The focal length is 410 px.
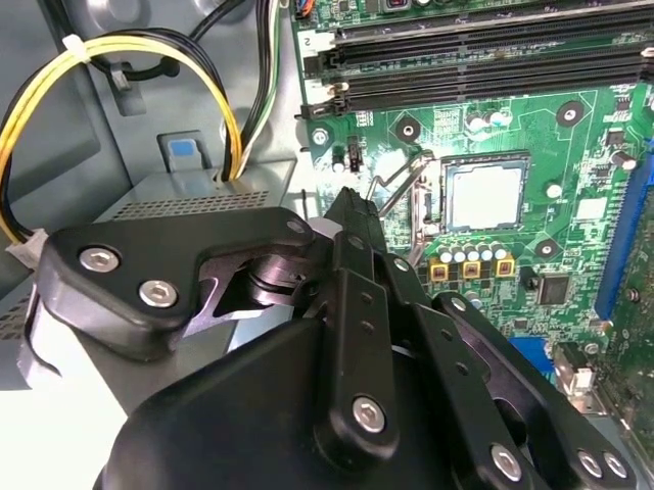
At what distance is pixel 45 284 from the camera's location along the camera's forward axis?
0.223ft

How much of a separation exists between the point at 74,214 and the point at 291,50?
0.430ft

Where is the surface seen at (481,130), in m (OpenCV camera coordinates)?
(0.075, -0.054, 0.195)

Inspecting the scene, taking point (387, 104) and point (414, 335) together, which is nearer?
point (414, 335)

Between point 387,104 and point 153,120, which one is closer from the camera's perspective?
point 387,104

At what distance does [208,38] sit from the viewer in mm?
192

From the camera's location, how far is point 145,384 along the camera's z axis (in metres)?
0.066

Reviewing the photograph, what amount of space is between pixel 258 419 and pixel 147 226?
4.8 cm

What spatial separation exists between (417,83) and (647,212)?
0.129m

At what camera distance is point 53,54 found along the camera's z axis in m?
0.184

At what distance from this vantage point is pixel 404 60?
0.593ft

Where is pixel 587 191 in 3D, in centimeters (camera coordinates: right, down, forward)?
(13.5, -2.6, 20.7)

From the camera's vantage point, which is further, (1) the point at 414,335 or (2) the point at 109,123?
(2) the point at 109,123

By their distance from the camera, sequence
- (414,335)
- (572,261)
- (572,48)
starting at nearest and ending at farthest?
1. (414,335)
2. (572,48)
3. (572,261)

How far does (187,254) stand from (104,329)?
2.2 cm

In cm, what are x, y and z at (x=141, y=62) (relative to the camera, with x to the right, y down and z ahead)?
(-9.1, -8.9, 19.9)

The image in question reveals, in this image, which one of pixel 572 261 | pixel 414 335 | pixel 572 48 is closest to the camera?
pixel 414 335

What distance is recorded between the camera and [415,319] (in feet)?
0.327

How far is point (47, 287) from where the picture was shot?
6.8cm

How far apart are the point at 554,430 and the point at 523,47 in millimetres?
157

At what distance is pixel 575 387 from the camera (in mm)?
244

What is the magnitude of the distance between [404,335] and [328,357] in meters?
0.033

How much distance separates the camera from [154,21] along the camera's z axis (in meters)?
0.190
